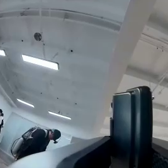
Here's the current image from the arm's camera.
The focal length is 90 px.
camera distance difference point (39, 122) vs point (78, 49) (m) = 3.1
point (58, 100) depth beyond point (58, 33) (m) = 2.8
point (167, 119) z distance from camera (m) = 3.8
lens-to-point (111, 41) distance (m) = 2.4
